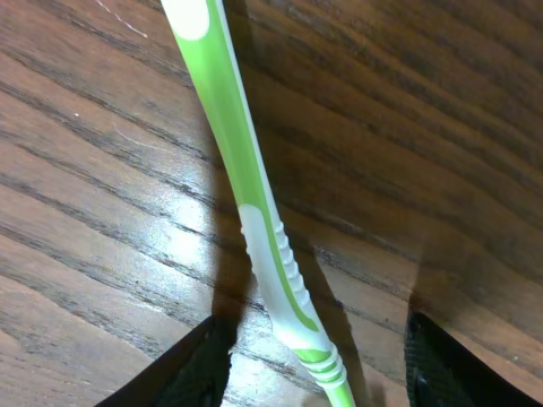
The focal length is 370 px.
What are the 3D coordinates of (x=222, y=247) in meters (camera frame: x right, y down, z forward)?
(-0.011, 0.010, 0.089)

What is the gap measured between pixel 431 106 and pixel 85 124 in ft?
0.240

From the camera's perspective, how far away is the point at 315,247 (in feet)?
0.285

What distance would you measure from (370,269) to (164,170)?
0.174ft

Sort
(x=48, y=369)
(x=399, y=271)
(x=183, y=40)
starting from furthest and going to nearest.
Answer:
(x=48, y=369), (x=399, y=271), (x=183, y=40)

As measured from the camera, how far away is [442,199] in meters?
0.080

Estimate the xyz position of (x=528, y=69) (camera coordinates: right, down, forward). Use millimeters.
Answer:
(52, -27, 68)

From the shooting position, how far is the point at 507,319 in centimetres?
8.9

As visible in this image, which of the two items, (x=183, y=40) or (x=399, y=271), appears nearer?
(x=183, y=40)

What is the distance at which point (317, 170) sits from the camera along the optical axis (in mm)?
80

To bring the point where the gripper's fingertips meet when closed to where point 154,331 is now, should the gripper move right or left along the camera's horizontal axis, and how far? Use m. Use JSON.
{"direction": "left", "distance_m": 0.040}

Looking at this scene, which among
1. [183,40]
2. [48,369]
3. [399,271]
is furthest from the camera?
[48,369]

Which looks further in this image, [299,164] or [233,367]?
[233,367]

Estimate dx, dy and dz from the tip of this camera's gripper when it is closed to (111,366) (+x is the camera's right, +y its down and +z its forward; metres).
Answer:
(-0.053, 0.011, 0.011)

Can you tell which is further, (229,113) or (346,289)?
(346,289)

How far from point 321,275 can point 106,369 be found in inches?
2.62

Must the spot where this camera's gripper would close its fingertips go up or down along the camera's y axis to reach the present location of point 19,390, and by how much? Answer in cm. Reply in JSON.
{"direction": "down", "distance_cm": 2.0}

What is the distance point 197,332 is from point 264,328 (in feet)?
0.060

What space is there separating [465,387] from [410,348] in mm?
29

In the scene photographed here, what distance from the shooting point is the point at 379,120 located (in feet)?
0.247

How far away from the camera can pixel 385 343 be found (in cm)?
9.5

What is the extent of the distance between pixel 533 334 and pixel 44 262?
126mm

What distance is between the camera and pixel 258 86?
0.076m

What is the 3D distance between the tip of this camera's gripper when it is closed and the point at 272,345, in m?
0.010

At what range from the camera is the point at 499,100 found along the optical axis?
71 millimetres

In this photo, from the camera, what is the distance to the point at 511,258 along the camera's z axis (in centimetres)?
8.3

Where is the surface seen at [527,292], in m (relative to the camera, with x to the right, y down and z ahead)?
(0.064, 0.022, 0.086)
